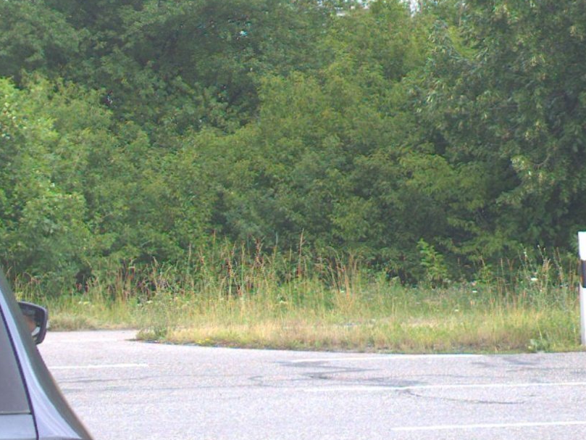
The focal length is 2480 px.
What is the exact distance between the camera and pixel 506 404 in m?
15.8

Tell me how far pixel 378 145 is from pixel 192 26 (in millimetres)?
4573

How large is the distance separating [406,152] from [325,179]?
116 cm

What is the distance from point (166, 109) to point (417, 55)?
3731mm

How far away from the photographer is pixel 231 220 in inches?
1313

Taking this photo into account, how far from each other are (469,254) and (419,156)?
1640 millimetres

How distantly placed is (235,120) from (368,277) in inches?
267

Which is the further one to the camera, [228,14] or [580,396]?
[228,14]

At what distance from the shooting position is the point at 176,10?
1382 inches

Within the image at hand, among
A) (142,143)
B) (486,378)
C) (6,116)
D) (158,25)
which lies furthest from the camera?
(158,25)

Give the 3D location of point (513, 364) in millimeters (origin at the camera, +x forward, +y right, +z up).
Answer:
(19600, 1745, -1139)

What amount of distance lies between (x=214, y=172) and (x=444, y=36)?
5.19m

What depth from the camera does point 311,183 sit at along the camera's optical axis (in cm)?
3329

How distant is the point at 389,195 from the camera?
108 feet

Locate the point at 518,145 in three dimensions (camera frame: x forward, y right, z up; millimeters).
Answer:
(30993, 2823, 922)

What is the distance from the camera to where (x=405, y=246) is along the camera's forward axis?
3216 cm

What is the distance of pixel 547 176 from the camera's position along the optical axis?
29757 millimetres

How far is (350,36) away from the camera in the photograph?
124 feet

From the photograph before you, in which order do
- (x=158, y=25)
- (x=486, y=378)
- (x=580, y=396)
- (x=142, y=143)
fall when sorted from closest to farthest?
1. (x=580, y=396)
2. (x=486, y=378)
3. (x=142, y=143)
4. (x=158, y=25)

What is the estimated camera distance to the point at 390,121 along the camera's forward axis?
108 ft

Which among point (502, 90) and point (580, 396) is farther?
point (502, 90)

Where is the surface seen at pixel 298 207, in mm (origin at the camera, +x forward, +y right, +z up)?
(32464, 73, 163)

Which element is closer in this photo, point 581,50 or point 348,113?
point 581,50
